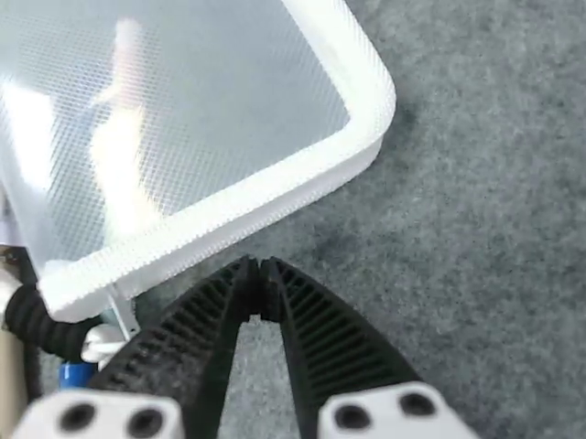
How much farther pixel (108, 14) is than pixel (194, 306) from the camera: 0.073 m.
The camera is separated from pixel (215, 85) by 0.163 m.
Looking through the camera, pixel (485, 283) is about 0.133 m away.
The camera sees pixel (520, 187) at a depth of 0.136 m.
